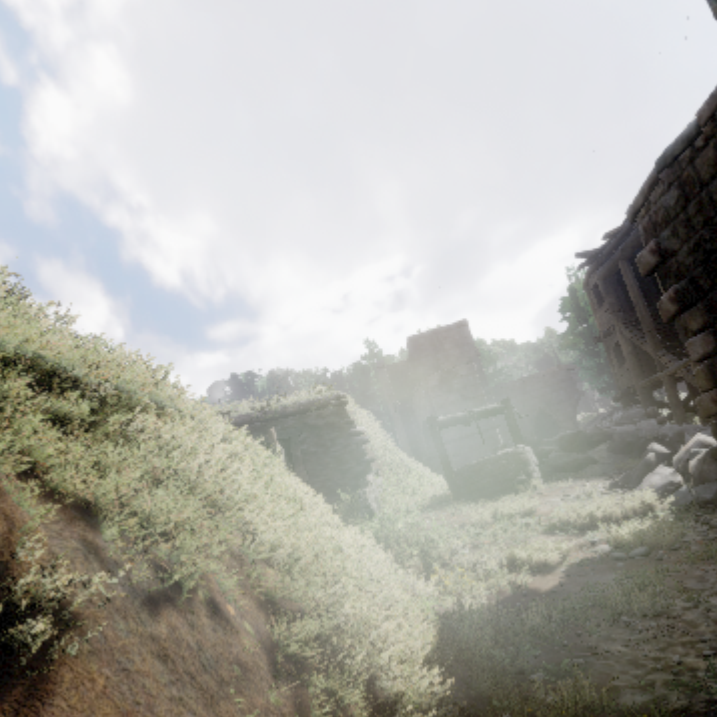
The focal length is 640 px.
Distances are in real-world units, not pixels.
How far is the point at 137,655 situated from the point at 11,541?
59 cm

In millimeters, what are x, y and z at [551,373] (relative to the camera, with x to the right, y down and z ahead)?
(12809, 1104, 40914)

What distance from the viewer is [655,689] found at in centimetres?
393

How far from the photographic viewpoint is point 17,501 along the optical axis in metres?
2.38

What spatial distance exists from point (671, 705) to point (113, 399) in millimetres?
3543

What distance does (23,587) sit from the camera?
6.62 feet

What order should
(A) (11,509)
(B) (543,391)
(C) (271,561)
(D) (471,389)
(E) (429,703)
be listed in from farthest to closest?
(B) (543,391) → (D) (471,389) → (C) (271,561) → (E) (429,703) → (A) (11,509)

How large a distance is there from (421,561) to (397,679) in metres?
4.77

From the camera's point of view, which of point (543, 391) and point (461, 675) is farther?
point (543, 391)

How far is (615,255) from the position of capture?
2479 centimetres

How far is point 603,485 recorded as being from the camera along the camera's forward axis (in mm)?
11966

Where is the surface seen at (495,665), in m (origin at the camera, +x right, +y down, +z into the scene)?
(1.07, 2.38, 4.72)

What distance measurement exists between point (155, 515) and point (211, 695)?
2.95ft

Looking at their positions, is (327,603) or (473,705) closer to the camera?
(327,603)

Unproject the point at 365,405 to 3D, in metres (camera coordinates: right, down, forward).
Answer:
(0.95, 4.55, 59.02)

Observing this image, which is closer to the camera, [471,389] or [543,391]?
[471,389]

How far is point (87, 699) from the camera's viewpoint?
2.04 m

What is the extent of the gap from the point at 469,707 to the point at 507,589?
2.86 metres

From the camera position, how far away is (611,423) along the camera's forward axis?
1856cm

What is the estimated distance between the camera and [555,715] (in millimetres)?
3760

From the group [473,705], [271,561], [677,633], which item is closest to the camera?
[271,561]

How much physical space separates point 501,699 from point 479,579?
2871mm

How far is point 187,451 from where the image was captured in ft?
11.9
